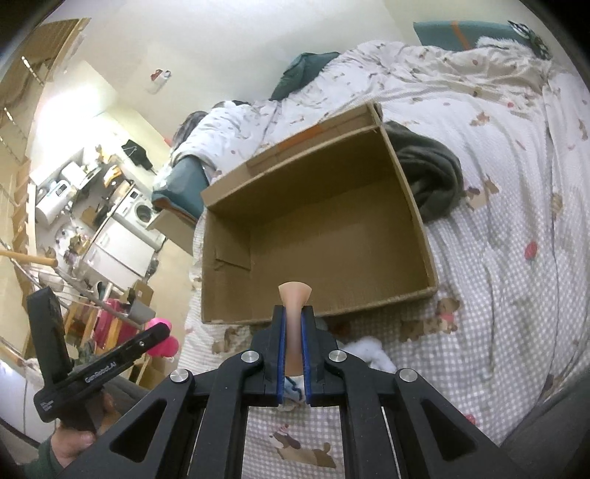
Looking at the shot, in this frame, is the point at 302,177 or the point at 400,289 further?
the point at 302,177

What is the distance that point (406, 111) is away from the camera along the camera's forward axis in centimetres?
45.9

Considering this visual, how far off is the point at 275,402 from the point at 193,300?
1.652 feet

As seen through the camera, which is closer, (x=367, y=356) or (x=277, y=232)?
(x=367, y=356)

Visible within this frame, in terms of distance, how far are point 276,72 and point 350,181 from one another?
150.7 cm

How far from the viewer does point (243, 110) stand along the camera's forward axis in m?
1.23

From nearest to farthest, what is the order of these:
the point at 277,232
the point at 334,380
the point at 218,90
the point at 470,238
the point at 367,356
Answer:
the point at 334,380
the point at 367,356
the point at 470,238
the point at 277,232
the point at 218,90

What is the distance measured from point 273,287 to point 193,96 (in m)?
1.74

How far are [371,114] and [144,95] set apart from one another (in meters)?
1.92

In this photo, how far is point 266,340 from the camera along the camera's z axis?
0.09m

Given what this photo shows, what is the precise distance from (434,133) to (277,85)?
1.41 m

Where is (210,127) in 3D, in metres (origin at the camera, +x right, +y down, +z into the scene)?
(-0.417, -0.642, 0.950)

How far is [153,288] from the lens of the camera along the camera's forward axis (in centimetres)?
207.2

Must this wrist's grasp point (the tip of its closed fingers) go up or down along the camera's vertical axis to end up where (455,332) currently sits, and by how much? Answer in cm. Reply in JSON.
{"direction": "down", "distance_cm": 3.9}

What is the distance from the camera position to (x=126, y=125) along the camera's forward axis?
7.945 ft

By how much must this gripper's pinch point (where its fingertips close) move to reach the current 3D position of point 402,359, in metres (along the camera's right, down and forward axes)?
(0.107, 0.066, 0.061)

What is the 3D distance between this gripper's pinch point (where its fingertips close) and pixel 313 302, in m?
0.19

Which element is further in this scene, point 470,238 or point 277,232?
point 277,232

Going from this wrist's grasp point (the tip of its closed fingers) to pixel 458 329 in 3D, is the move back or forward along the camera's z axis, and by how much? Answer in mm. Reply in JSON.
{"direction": "forward", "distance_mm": 42}

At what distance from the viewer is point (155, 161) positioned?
287.1cm

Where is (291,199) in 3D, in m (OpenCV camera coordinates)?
(-0.003, -0.086, 0.341)

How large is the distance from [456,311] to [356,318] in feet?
0.40

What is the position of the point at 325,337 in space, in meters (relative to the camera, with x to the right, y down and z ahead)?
(0.013, 0.034, 0.089)

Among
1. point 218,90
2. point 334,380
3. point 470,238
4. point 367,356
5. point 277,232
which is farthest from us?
point 218,90

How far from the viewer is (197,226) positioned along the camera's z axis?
0.66 metres

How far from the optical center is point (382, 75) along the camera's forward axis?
74.7cm

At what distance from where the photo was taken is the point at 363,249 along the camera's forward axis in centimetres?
29.4
